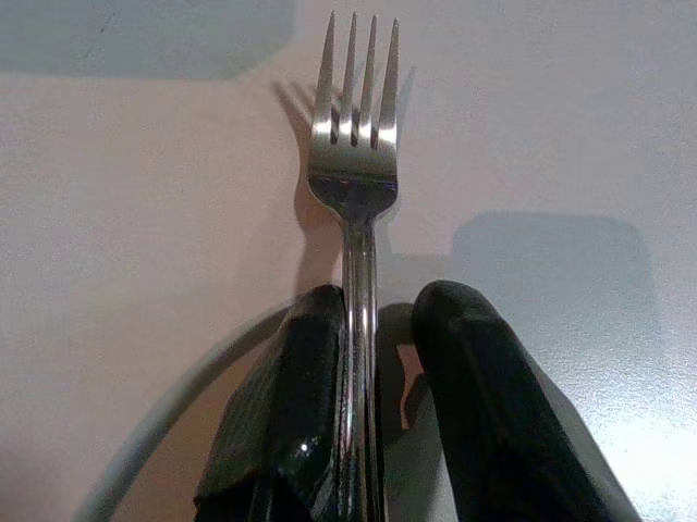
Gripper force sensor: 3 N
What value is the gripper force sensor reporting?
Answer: The gripper force sensor is reporting 3 N.
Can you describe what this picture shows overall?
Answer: A shiny metal fork with four tines pointing up the image lies between two gripper fingers. Behind it is a plain, pale surface with several soft shadows and a bright patch of light at the lower right.
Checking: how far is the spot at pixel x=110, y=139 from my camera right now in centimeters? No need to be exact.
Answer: 12
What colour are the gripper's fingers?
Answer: Black
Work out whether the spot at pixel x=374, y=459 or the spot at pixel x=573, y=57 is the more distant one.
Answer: spot at pixel x=573, y=57
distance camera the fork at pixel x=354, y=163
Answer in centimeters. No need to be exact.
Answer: 12
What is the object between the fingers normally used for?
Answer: It is normally used for picking up and eating food.
